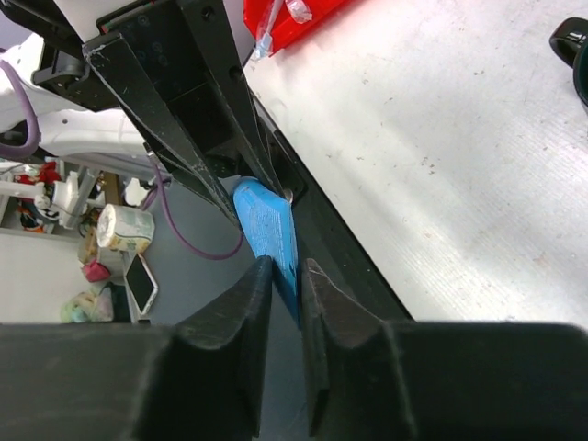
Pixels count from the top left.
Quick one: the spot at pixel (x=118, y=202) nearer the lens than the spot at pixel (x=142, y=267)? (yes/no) No
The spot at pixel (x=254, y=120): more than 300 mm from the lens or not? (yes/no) No
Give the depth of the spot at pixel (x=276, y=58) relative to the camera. Approximately 626 mm
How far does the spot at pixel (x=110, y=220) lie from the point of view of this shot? Approximately 792 mm
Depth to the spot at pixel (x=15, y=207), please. Approximately 2577 mm
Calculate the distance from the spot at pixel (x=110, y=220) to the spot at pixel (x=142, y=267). Approximately 129 mm
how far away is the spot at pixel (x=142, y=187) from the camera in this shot Approximately 925 mm
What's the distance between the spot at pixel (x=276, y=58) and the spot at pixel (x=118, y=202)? Approximately 616 mm
